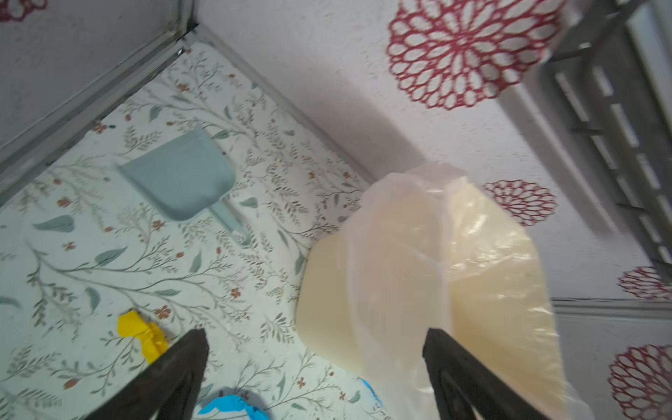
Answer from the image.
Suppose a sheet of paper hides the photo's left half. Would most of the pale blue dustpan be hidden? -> Yes.
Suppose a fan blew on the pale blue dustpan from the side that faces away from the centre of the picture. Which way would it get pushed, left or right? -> Right.
